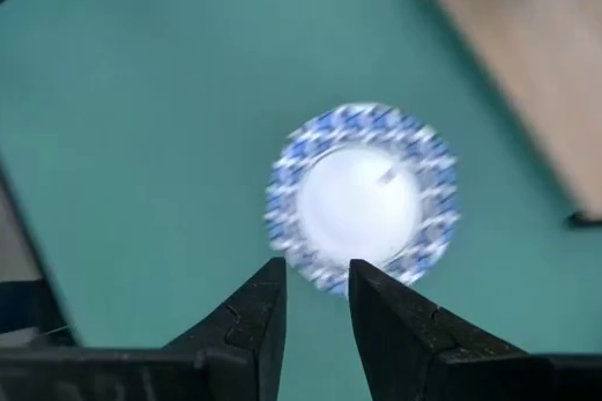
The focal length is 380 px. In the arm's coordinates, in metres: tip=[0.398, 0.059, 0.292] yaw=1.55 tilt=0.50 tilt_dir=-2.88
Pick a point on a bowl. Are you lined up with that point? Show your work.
Bowl: at (359, 199)
Going straight down, the gripper lands at: (337, 259)
Error right in the picture ≈ 0.025 m
Error up in the picture ≈ 0.062 m
Picture right, in the arm's axes = (cos(yaw), sin(yaw)) = (cos(1.55), sin(1.55)) = (0.021, 1.000)
Picture up, in the arm's axes = (-sin(yaw), cos(yaw)) = (-1.000, 0.021)
Move = error right × picture right + error up × picture up = 0.025 × (0.021, 1.000) + 0.062 × (-1.000, 0.021) = (-0.061, 0.026) m
Goal = tip + move = (0.398, 0.059) + (-0.061, 0.026) = (0.337, 0.085) m
Length of the move = √((-0.061)² + 0.026²) = 0.066 m
Lined up (within 0.02 m)? 0.066 ≥ 0.02, so no
